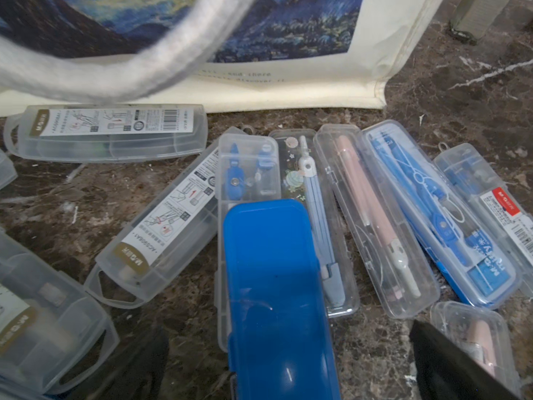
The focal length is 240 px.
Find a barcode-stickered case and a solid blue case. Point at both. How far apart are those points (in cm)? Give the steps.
Barcode-stickered case: pixel (508, 220), depth ≈ 19.4 cm
Solid blue case: pixel (274, 302), depth ≈ 12.9 cm
Difference across the image ≈ 18.6 cm
Depth difference = 19.4 - 12.9 = 6.5 cm
Straight-line distance = sqrt(difference across the image^2 + depth difference^2) = sqrt(18.6^2 + 6.5^2) = 19.7 cm
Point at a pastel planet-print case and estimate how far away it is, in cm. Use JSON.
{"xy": [295, 177], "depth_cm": 18.7}
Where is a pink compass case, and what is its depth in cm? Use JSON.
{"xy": [376, 223], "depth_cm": 17.5}
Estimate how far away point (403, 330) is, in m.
0.165
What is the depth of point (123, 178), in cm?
18.6
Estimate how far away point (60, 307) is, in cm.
13.3
